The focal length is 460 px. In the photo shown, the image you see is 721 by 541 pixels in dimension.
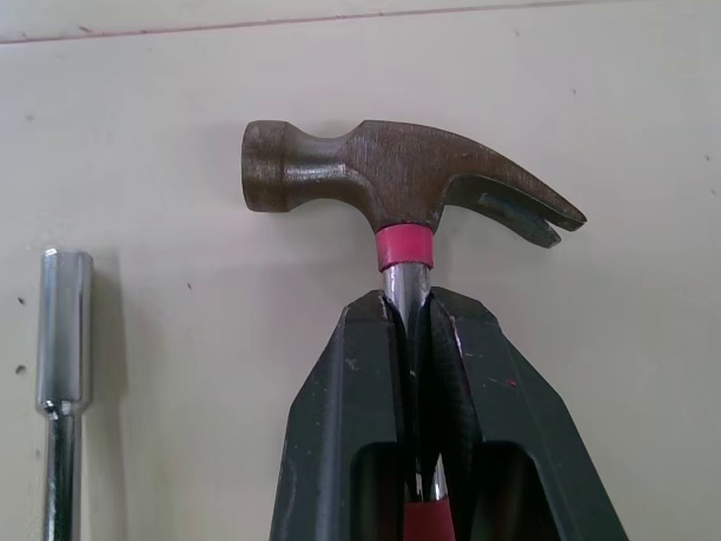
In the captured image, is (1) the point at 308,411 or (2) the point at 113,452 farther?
(2) the point at 113,452

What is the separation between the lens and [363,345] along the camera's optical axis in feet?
0.236

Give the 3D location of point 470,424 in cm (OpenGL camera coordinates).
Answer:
(1.5, -2.0, -6.1)

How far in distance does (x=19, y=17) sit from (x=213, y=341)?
135mm

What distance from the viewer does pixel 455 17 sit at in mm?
155

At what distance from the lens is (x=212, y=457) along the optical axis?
103 millimetres

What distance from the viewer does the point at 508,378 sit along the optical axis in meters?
0.066

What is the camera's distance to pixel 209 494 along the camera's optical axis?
0.330 feet

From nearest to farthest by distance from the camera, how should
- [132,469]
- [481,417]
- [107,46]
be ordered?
1. [481,417]
2. [132,469]
3. [107,46]

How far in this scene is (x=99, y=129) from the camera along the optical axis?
13.7 cm

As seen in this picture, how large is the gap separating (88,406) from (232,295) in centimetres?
4.0

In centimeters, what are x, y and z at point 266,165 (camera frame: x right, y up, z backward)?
(-2.2, 2.5, -10.9)

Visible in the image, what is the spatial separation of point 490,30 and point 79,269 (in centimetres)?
14.4

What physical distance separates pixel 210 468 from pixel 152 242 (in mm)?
59

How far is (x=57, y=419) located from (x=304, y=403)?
0.219 feet

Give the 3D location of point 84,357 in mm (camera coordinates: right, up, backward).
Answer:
(-63, -20, -105)

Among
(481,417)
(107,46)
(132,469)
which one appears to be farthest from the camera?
(107,46)

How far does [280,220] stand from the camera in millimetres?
126

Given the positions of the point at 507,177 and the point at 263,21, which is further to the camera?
the point at 263,21

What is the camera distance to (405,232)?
10.0 centimetres

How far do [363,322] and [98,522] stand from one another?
0.246 ft

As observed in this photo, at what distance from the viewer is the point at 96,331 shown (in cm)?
11.3
